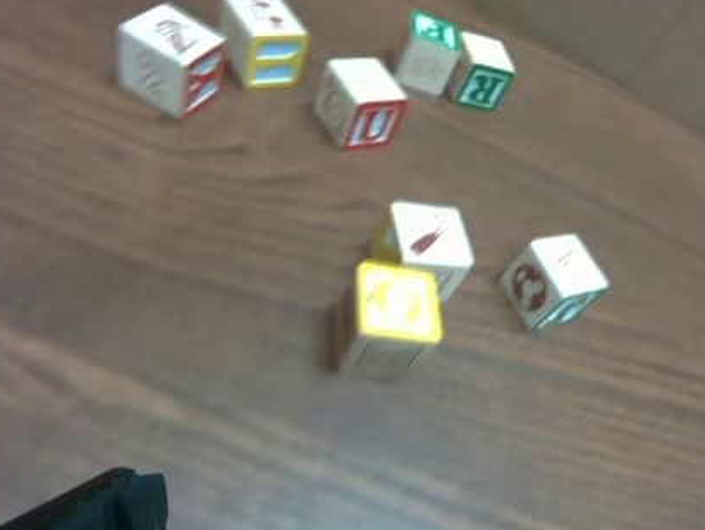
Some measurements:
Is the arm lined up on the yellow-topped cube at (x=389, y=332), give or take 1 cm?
No
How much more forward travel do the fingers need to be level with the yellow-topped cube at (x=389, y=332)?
9.4 cm
